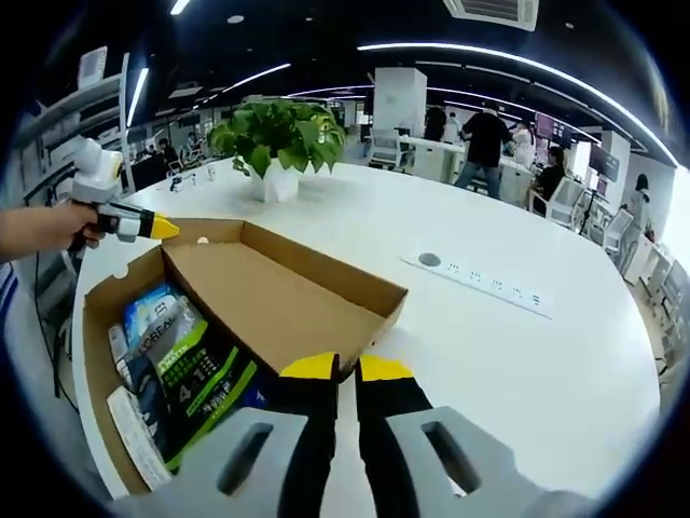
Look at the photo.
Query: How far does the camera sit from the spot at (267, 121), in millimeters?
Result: Approximately 448 millimeters
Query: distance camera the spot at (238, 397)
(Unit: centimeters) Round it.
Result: Approximately 12 centimeters
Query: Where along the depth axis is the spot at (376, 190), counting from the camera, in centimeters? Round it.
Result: Approximately 71 centimeters
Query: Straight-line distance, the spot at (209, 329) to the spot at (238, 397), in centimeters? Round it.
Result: Approximately 8 centimeters
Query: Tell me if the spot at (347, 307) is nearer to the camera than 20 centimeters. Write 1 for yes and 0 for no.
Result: 0
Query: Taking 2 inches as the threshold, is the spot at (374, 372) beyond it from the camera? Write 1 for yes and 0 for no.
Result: 1
